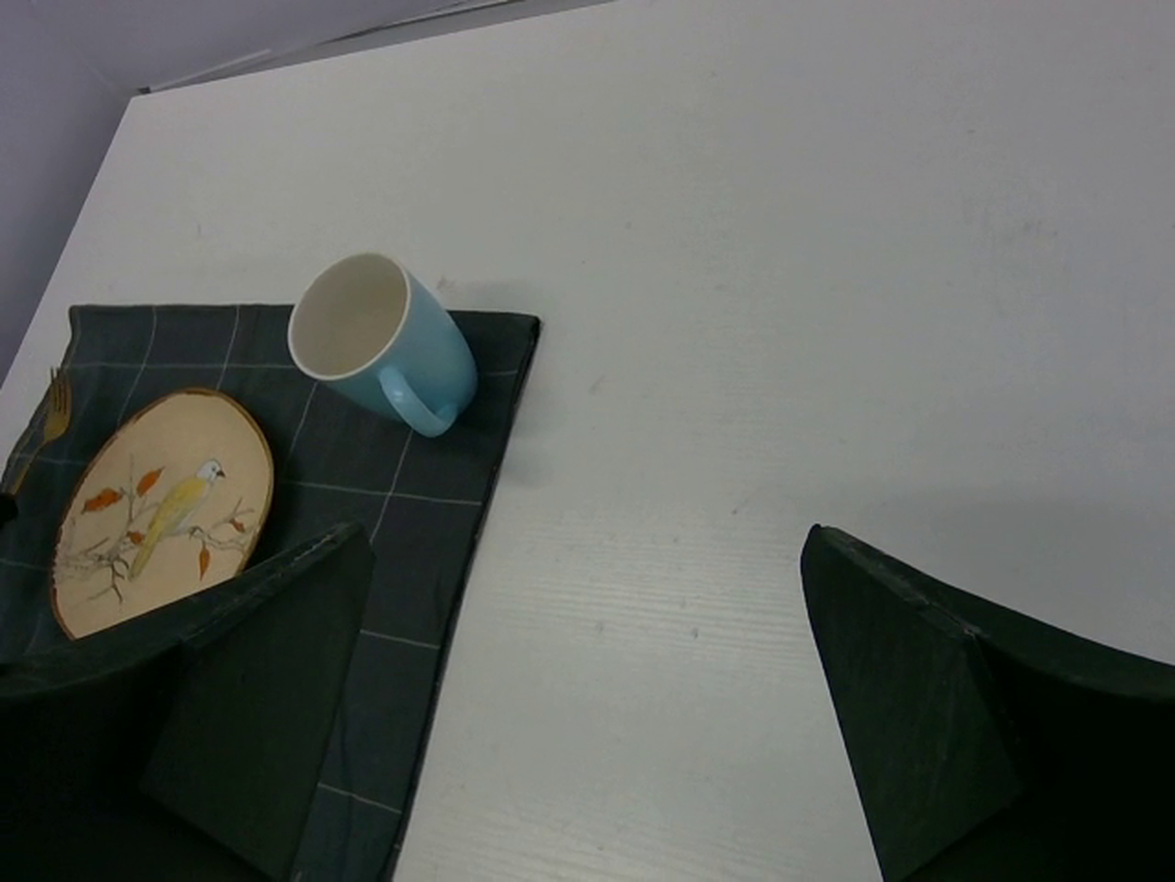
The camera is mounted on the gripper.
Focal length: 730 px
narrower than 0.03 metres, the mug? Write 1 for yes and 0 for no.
0
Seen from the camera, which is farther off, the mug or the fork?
The fork
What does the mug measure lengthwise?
~0.114 metres
